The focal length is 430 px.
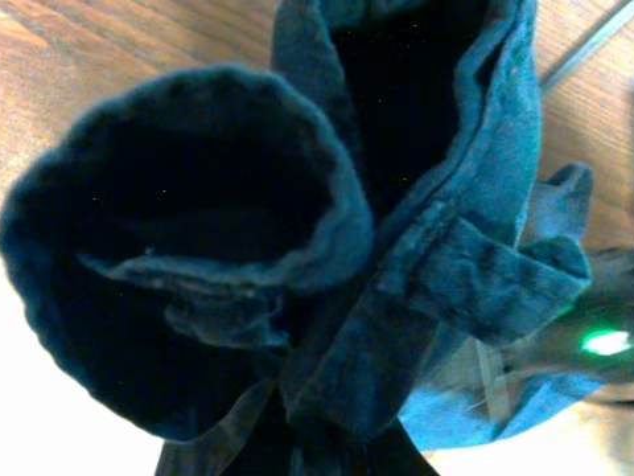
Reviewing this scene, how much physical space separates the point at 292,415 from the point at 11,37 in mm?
254

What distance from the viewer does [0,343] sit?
0.219 metres

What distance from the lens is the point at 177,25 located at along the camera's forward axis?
0.256 metres

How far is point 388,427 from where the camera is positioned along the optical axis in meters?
0.069

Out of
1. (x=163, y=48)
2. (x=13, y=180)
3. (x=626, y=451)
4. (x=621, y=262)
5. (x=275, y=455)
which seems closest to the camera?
(x=275, y=455)

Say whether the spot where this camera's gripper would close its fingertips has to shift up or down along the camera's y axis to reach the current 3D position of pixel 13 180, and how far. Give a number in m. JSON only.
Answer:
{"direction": "up", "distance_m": 0.064}

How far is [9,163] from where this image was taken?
0.731 ft

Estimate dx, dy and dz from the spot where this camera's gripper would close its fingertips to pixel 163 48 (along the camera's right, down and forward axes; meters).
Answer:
(-0.092, -0.145, 0.158)

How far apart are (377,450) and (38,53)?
0.859 ft

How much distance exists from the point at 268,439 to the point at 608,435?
0.468 m

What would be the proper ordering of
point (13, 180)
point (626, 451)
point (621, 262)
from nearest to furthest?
point (621, 262) → point (13, 180) → point (626, 451)

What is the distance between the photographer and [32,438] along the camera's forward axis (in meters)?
0.223

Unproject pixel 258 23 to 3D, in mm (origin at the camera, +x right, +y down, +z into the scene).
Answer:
(-38, -138, 275)

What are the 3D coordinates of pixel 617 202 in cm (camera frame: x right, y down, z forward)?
(29.6, -3.5, 41.2)

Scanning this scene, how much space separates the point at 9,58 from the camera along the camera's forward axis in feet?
0.734

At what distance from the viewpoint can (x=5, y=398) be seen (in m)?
0.219

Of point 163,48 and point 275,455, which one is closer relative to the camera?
point 275,455

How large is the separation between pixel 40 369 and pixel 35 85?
149mm

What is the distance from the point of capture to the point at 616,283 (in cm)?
16.4

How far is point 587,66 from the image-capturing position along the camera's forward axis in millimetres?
398

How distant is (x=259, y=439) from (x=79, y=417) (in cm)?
21.5

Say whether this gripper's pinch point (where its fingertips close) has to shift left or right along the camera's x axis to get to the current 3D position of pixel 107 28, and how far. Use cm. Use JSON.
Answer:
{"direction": "left", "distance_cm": 11.9}

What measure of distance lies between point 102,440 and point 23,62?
0.206m

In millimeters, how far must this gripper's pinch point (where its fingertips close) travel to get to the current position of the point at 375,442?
32

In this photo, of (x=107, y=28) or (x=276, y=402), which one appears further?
(x=107, y=28)

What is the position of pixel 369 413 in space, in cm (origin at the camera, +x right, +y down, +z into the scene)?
(0.9, 2.9, 7.1)

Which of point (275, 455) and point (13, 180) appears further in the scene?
point (13, 180)
